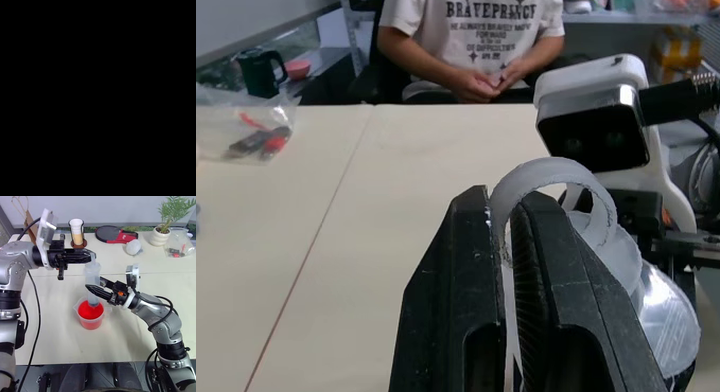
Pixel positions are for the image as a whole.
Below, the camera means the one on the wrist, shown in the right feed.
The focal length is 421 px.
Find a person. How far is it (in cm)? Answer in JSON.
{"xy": [475, 7], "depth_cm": 101.0}
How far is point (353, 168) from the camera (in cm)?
55.4
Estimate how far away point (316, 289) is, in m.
0.380
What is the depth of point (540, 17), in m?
1.064
